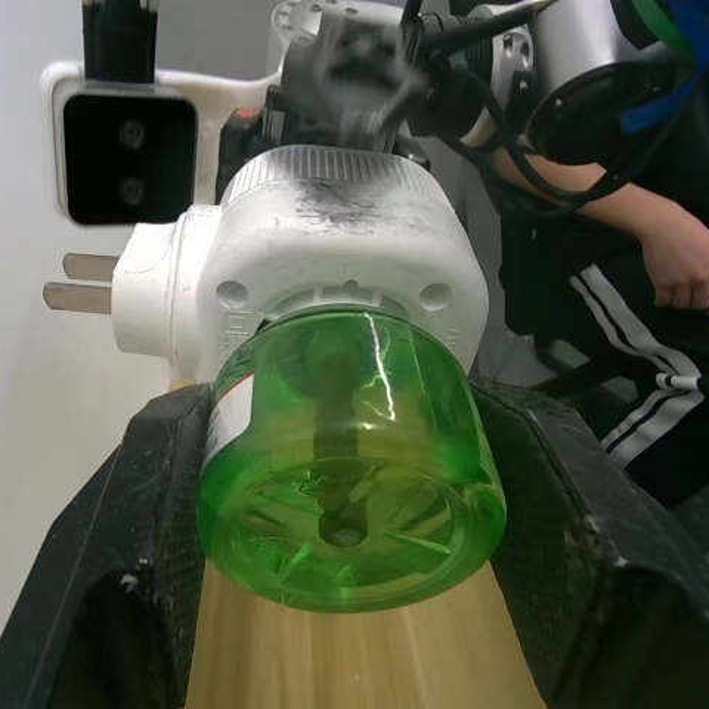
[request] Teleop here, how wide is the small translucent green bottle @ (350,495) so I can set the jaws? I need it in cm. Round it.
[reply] 4 cm
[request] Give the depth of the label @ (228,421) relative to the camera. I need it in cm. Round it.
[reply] 8 cm
